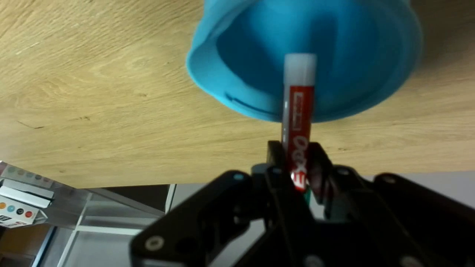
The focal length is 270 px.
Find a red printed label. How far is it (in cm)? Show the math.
Position in the image: (301, 99)
Opposite edges: (288, 137), (308, 138)
Size in pixels = √((308 - 288)² + (138 - 137)²) = 20 px
Actual size ≈ 1.1 cm
Depth = focal length × actual size / size in pixels = 270 × 1.1 / 20 = 14.8 cm
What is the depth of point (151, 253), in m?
0.079
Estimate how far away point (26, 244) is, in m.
1.368
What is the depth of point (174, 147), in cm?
41.0
